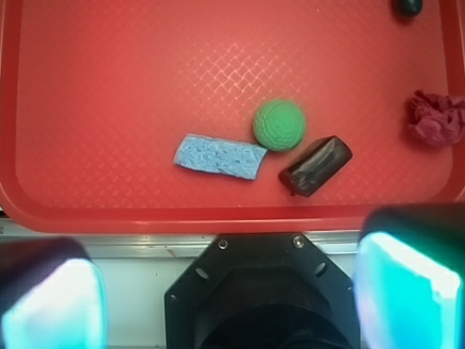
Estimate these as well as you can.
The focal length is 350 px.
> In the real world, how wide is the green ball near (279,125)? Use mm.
The true width of the green ball near (279,125) is 41mm.
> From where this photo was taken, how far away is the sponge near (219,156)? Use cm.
Along the camera's viewing axis, the sponge near (219,156) is 27.5cm out.
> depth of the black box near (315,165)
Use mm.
The estimated depth of the black box near (315,165) from the camera is 248mm.
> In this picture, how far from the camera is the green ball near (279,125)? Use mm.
The green ball near (279,125) has a depth from the camera of 268mm.
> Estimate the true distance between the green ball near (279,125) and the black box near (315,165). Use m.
A string stretched from the green ball near (279,125) to the black box near (315,165) would measure 0.042m.
